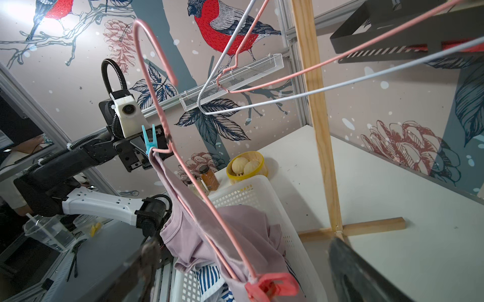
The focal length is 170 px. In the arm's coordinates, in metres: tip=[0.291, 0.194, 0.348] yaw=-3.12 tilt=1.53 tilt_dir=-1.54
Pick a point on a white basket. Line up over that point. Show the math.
White basket: at (252, 192)
Going straight down, the gripper lands at: (266, 296)
Gap right in the image ≈ -0.053 m
Gap up in the image ≈ 0.344 m
Image right, in the arm's axes = (cos(yaw), sin(yaw)) = (cos(-3.12), sin(-3.12)) = (-1.000, -0.022)
Image up, in the arm's axes = (-sin(yaw), cos(yaw)) = (0.022, -1.000)
Move = gap right × image right + gap up × image up = -0.053 × (-1.000, -0.022) + 0.344 × (0.022, -1.000) = (0.061, -0.343) m
Goal = tip + move = (0.291, 0.194) + (0.061, -0.343) = (0.352, -0.149) m
Distance to move = √(0.061² + (-0.343)²) = 0.348 m
Already lined up (within 0.02 m)? 0.348 ≥ 0.02, so no
